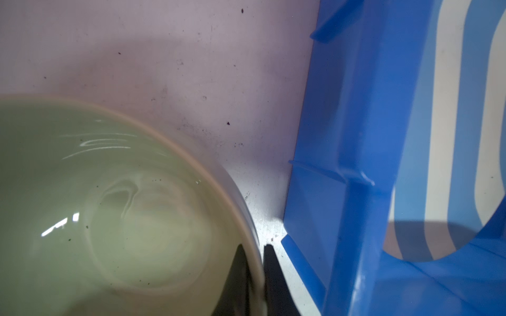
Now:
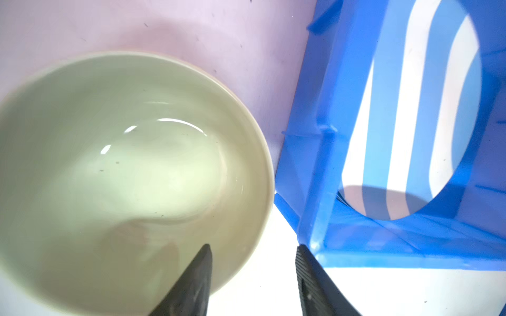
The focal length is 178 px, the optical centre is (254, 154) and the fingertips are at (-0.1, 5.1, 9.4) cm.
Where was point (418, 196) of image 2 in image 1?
[464, 225]
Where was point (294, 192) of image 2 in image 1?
[311, 244]
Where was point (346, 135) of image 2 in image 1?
[385, 190]
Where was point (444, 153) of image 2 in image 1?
[491, 170]
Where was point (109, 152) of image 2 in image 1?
[79, 217]
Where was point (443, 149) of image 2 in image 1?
[489, 165]
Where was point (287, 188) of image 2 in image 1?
[300, 232]
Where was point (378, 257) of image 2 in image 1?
out of view
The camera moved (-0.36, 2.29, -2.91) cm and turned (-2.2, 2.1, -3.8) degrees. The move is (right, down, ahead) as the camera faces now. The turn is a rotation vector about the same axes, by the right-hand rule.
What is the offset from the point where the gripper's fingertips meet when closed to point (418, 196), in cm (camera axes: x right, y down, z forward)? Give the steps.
Match in image 1: (464, 225)
Lens distortion: small
With the camera's turn undone = (464, 225) rotated by (2.2, -2.1, 3.8) degrees = (441, 227)
Parallax in y = 227 − 196 = 31 px
Pixels from centre = 227 − 154 = 73 px
Depth = (focal length × move down − pixels from centre × move ahead) ÷ parallax = (178 × 2.29 − 73 × (-2.91)) ÷ 31 = (407.62 − (-212.43)) ÷ 31 = 620.05 ÷ 31 = 20.0 cm
Right of the camera ≈ 18.5 cm
Down from the camera ≈ 4.4 cm
Offset = (right, down, depth) − fingertips = (18.5, 4.4, 20.0) − (-0.1, 5.1, 9.4) = (18.6, -0.7, 10.6) cm
Between the fingers? no
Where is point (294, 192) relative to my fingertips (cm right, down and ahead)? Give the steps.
Match in image 1: (311, 244)
Lens distortion: small
With the camera's turn undone = (311, 244) rotated by (2.2, -2.1, 3.8) degrees = (297, 238)
Parallax in y = 238 − 192 = 46 px
Pixels from centre = 238 − 154 = 84 px
Depth = (focal length × move down − pixels from centre × move ahead) ÷ parallax = (178 × 2.29 − 84 × (-2.91)) ÷ 46 = (407.62 − (-244.44)) ÷ 46 = 652.06 ÷ 46 = 14.2 cm
Right of the camera ≈ 3.2 cm
Down from the camera ≈ 2.8 cm
Offset = (right, down, depth) − fingertips = (3.2, 2.8, 14.2) − (-0.1, 5.1, 9.4) = (3.3, -2.3, 4.8) cm
Between the fingers? no
